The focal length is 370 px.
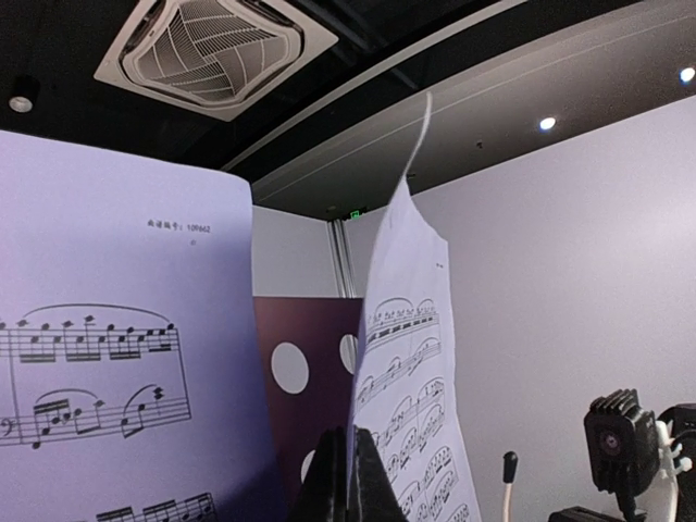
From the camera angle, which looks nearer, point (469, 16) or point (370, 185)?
point (469, 16)

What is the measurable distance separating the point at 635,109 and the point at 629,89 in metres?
0.389

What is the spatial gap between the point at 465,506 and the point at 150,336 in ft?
0.726

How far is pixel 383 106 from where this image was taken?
8.157ft

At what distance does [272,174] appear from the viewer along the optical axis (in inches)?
124.08

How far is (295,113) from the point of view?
227.3cm

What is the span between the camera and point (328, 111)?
2.561m

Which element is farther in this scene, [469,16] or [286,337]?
[469,16]

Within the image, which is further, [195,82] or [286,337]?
[195,82]

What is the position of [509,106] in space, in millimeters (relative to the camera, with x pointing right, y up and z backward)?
(1244, 1131, -2455)

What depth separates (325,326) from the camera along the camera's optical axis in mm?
157

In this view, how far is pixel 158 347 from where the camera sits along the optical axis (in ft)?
0.305

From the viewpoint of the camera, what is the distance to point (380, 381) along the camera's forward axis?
0.127 metres

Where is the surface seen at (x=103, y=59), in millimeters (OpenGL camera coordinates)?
(-1204, 985, -1406)

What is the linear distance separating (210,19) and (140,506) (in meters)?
1.815

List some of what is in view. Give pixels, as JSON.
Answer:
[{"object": "perforated desk", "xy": [305, 369]}]

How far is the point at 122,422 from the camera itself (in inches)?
2.98

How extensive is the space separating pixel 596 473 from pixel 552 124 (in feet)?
10.754
